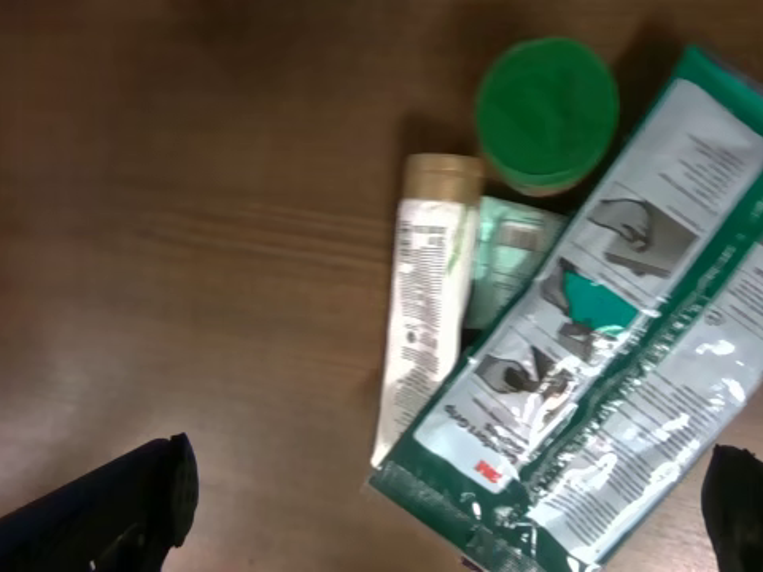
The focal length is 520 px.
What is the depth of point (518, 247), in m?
0.303
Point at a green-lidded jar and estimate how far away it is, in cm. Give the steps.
Pixel: (549, 92)
Edges: (493, 166), (599, 59)
Size in pixels = sqrt((599 - 493)^2 + (166 - 59)^2) = 151 px
Actual size: about 6.8 cm
Distance = focal length * actual size / size in pixels = 520 * 6.8 / 151 = 23.4 cm
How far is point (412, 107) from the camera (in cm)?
34.3
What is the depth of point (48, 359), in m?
0.415
